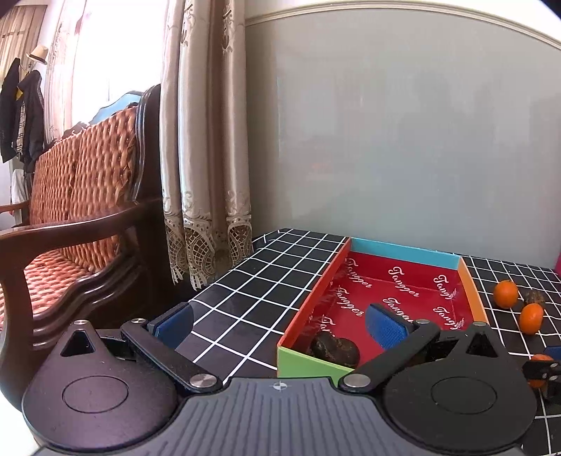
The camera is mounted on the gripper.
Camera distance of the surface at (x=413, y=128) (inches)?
17.7 inches
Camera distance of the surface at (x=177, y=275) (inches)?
23.7 inches
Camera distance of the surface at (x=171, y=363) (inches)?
2.6 inches
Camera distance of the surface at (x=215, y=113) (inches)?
20.5 inches
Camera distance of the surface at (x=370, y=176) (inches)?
20.6 inches
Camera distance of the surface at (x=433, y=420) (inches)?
1.6 inches
